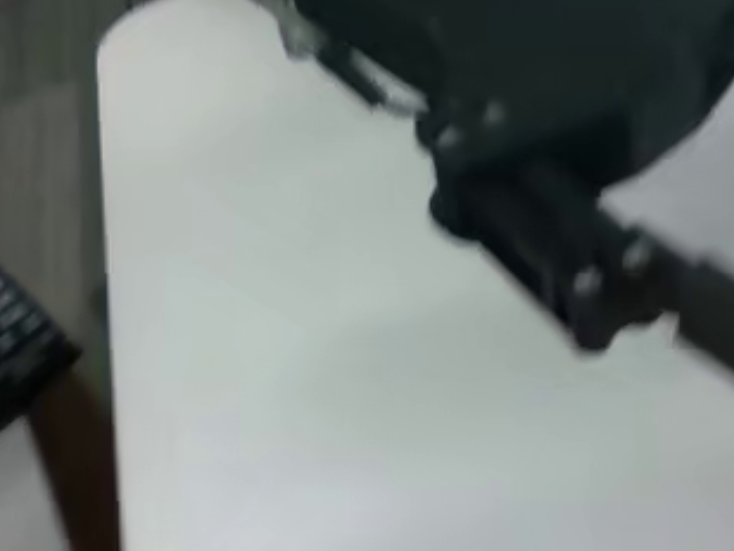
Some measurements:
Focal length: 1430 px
Let me know the depth of the spot at <345, 248>. I'd say 51.6 cm.
Does the spot at <167, 549> or the spot at <457, 160> sit farther from the camera? That would be the spot at <167, 549>.
distance camera the spot at <29, 172> Maybe 177.1 cm.
What distance separates the spot at <559, 117> from the camera? It's roughly 29.4 cm from the lens.
What is the depth value of the spot at <181, 393>? About 50.1 cm.
How far is the spot at <222, 79> from where the picture was taken? Close to 60.8 cm.
